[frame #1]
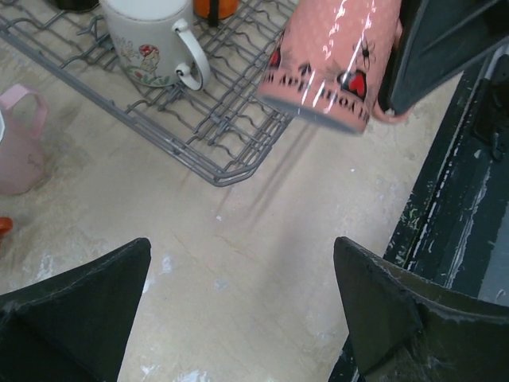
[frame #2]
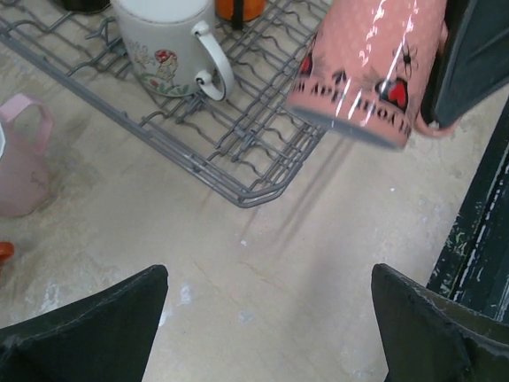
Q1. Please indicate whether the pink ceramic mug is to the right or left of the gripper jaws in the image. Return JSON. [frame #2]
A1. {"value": "left"}

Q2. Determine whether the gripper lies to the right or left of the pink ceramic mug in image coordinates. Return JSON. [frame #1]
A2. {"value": "right"}

